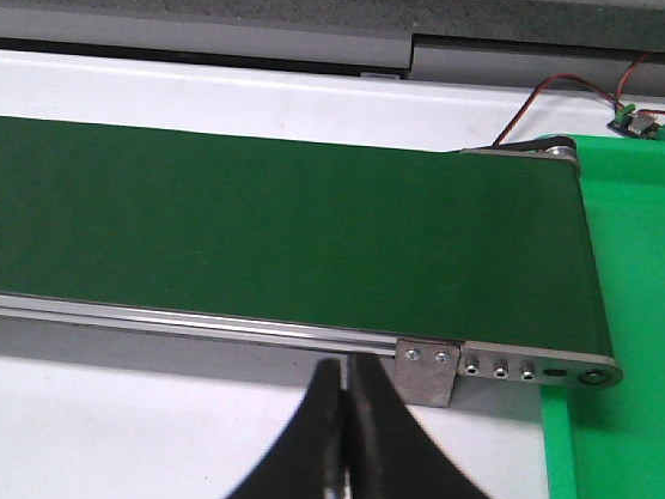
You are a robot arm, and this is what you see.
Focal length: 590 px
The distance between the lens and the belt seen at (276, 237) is 34.8 centimetres.
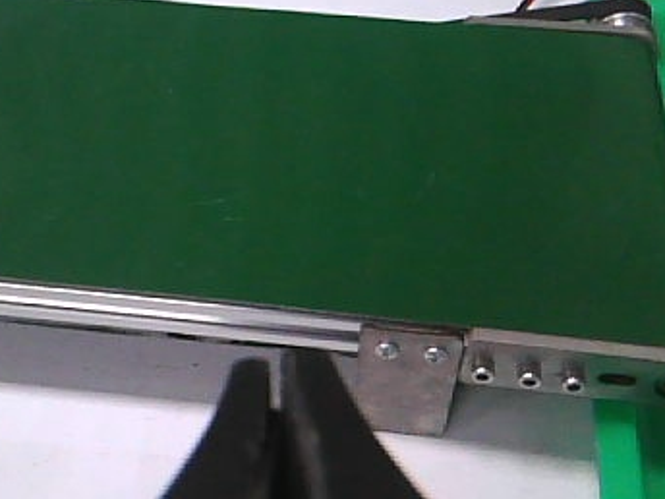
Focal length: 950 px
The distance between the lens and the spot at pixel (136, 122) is 35.3 centimetres.
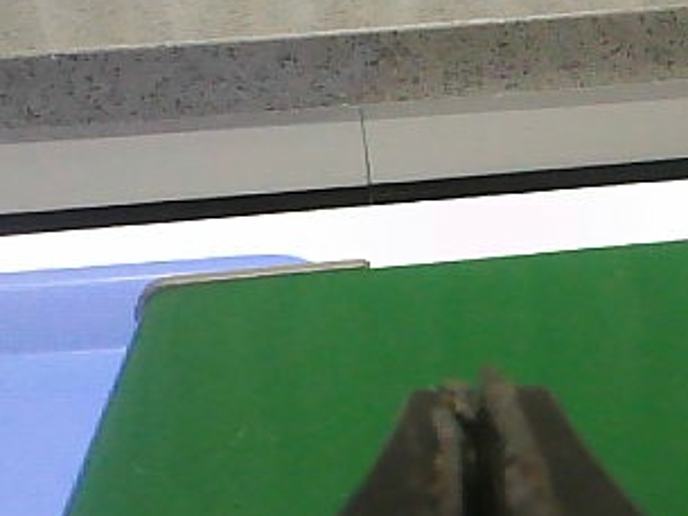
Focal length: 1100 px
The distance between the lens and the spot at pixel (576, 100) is 55.0 centimetres.
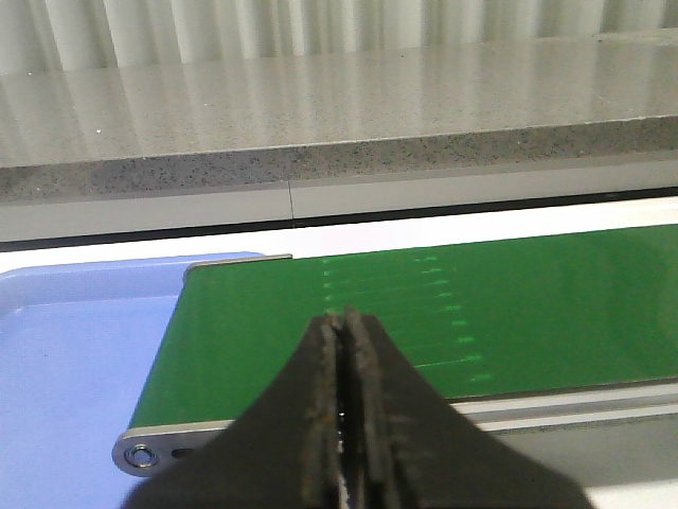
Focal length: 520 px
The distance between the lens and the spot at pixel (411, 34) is 101.1 centimetres.
